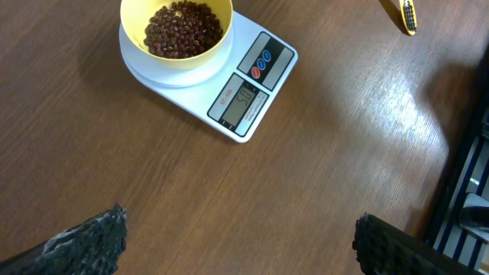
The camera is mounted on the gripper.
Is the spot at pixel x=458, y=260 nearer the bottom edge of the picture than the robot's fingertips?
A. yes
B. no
A.
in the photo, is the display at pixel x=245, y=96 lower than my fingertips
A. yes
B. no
B.
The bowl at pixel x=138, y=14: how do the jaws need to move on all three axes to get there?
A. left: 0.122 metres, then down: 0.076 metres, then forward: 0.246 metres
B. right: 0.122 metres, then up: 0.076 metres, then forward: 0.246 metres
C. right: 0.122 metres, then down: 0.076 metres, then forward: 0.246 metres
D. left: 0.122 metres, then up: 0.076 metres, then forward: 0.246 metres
D.
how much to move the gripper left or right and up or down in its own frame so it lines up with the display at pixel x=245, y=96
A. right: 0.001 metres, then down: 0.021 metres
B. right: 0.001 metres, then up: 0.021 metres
A.
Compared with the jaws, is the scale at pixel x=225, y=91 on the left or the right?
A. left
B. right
A.
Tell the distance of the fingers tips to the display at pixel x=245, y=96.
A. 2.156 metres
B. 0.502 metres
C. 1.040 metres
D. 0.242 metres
D.
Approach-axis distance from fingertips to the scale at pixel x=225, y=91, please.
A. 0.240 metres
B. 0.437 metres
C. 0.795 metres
A.
